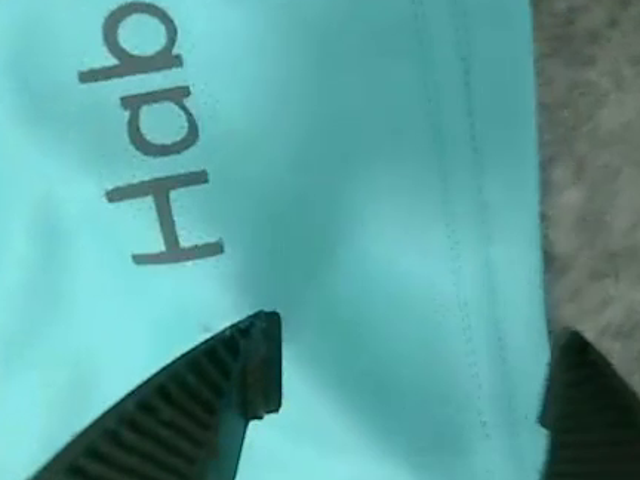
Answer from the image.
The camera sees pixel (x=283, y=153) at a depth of 0.129 m.
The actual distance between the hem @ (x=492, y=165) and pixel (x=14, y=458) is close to 0.123 m.
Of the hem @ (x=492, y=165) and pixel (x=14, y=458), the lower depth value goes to the hem @ (x=492, y=165).
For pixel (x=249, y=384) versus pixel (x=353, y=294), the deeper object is pixel (x=353, y=294).
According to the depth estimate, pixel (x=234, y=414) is 0.109 m from the camera.
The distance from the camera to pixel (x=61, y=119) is 0.128 m.
